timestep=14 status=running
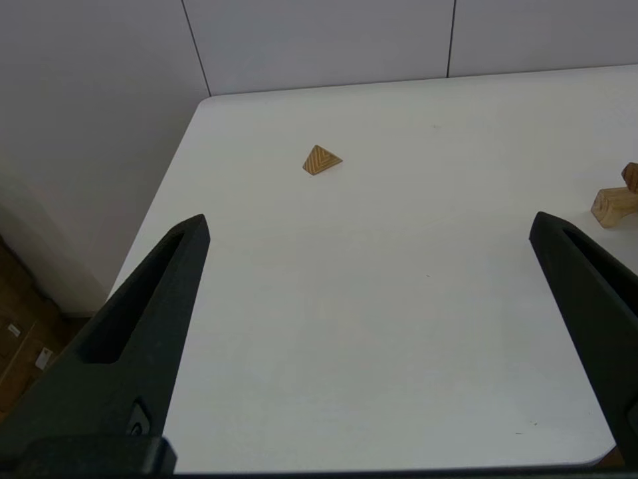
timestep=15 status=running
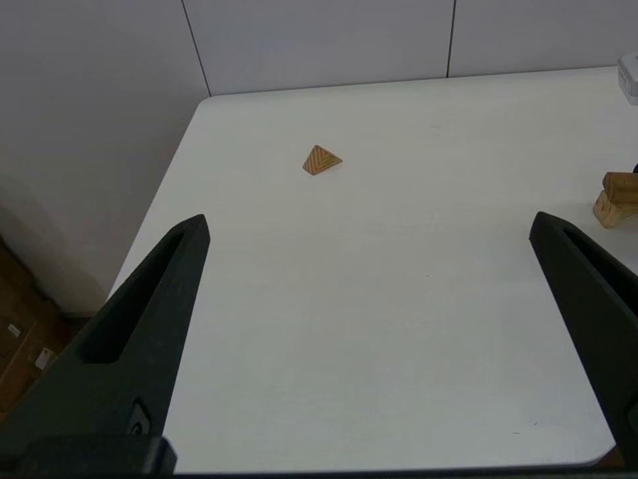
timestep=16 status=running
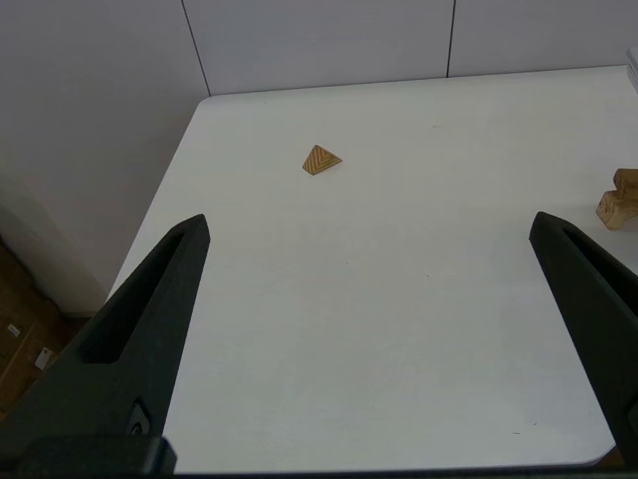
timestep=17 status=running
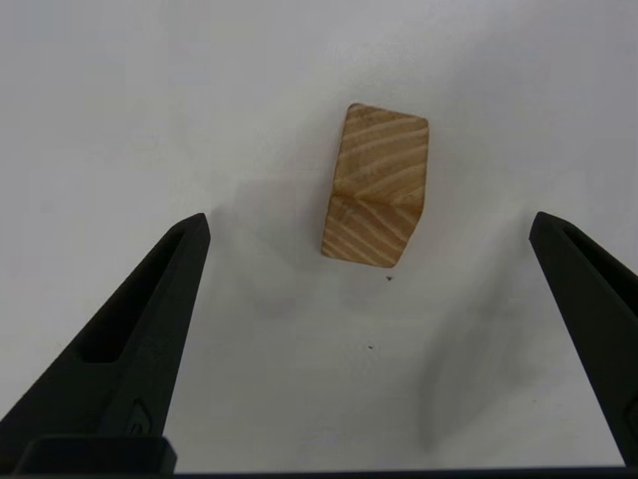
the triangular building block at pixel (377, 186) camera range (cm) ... 11.3
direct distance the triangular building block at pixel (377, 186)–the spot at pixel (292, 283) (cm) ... 4.9
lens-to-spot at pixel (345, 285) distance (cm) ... 14.3
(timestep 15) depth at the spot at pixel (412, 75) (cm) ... 70.3
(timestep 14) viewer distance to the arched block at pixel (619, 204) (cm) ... 40.3
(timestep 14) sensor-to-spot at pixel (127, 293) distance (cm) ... 8.9
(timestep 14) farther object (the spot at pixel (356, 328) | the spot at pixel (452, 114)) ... spot at pixel (452, 114)
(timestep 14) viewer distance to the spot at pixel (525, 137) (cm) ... 55.8
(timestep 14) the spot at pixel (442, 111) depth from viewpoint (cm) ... 62.7
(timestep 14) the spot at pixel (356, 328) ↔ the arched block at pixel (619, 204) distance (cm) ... 28.8
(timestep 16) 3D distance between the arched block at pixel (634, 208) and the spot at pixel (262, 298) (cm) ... 37.4
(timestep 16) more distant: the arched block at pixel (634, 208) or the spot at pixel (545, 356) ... arched block at pixel (634, 208)
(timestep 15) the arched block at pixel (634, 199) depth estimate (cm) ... 39.5
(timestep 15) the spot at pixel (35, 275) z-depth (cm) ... 113.8
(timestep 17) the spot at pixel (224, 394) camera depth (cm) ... 15.6
